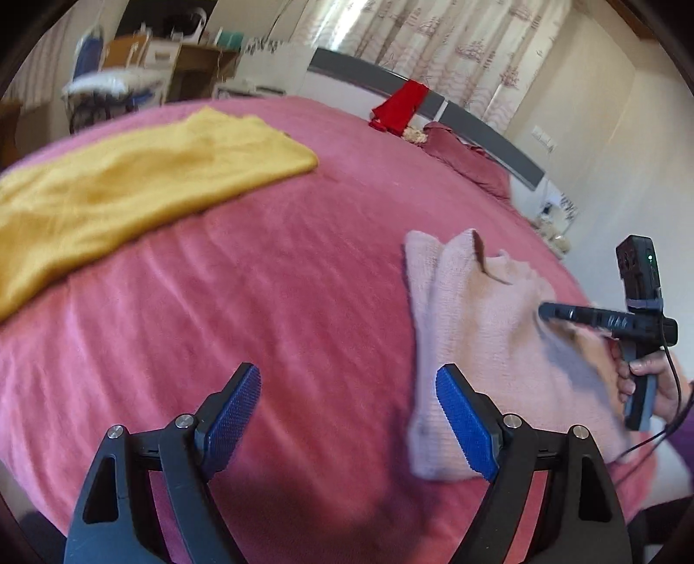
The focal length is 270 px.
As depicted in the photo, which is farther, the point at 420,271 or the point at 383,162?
the point at 383,162

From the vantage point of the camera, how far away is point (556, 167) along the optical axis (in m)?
1.435

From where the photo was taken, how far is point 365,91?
138.9 cm

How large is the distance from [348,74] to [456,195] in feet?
4.620

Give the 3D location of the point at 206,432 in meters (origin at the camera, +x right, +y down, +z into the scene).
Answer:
(-0.039, 0.039, 0.061)

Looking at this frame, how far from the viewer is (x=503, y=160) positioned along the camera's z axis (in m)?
1.496

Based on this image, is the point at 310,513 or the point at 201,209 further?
the point at 201,209

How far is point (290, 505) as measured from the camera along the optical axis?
0.090 metres

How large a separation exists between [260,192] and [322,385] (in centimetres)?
19.9

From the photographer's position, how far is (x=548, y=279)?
0.481m

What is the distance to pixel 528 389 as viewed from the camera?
7.18 inches

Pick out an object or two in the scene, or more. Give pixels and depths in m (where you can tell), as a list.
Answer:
- yellow garment (129, 186)
- pale pink knit sweater (477, 329): 0.202 m
- pink bedspread (282, 282)
- headboard (477, 126): 1.407 m

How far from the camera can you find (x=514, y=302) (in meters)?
0.257

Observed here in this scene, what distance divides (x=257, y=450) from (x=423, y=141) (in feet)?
5.700

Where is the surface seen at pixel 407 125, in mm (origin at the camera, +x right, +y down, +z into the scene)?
(406, -1104, 1454)

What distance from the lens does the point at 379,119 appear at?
1.417 m

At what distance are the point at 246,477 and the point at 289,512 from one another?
25 mm

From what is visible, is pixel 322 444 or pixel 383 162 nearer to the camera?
pixel 322 444
